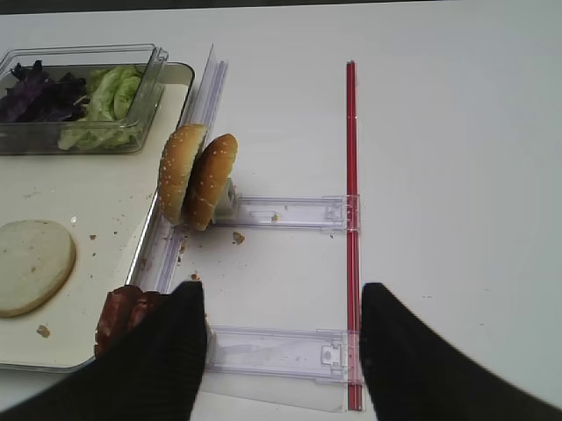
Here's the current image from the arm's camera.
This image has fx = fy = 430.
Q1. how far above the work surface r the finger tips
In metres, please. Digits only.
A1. 0.224

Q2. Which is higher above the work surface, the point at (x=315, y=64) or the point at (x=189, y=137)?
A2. point at (x=189, y=137)

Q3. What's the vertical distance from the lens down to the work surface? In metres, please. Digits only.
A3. 0.339

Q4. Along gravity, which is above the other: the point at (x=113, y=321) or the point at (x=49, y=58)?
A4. point at (x=113, y=321)

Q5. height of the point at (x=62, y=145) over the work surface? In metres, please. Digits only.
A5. 0.016

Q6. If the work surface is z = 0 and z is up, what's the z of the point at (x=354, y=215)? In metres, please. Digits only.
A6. 0.000

